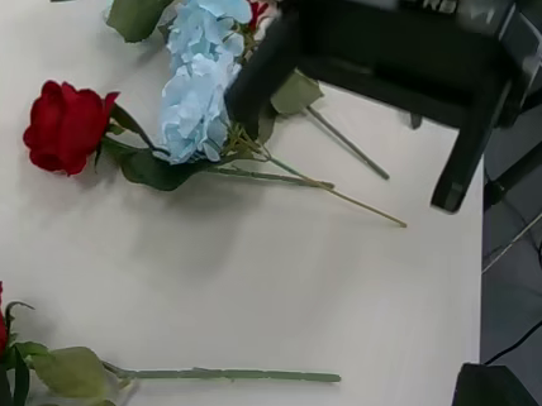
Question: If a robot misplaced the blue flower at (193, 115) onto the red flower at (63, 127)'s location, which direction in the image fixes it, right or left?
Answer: right

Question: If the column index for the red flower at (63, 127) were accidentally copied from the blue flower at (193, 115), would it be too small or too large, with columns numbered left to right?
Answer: too large

